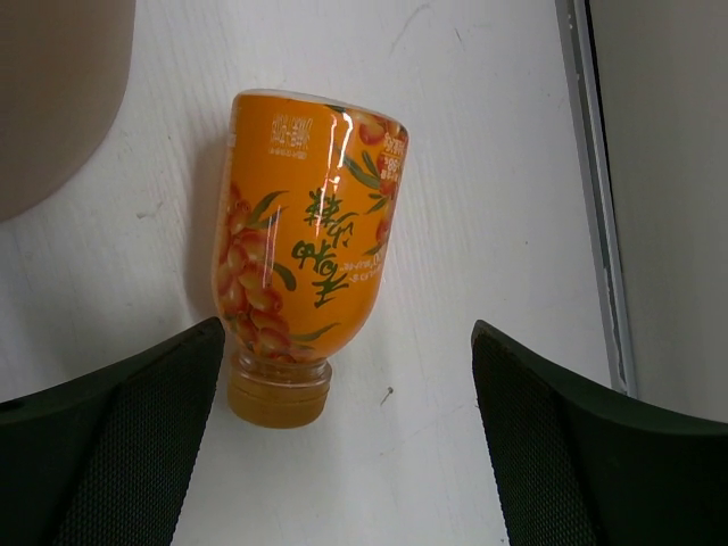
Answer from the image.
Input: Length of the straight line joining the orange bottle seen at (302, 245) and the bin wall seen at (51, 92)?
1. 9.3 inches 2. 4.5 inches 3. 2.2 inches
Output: 2
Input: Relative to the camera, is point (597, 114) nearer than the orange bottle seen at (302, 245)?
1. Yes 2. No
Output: 2
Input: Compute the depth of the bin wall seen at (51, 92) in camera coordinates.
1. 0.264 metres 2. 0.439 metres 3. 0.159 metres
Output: 3
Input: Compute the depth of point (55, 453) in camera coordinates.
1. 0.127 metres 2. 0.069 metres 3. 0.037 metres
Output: 2
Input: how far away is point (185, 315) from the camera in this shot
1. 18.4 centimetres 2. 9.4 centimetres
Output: 1
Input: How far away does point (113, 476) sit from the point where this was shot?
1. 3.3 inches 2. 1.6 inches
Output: 1
